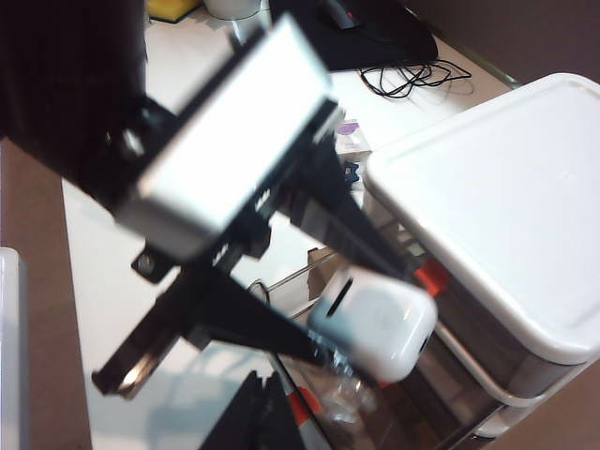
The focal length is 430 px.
<question>how far ahead of the gripper tips is the earphone case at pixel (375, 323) along its axis
Report lengths in centimetres.</question>
<answer>6.9 cm</answer>
<question>Right or left: which way to slide the gripper toward the earphone case?</question>
<answer>right</answer>
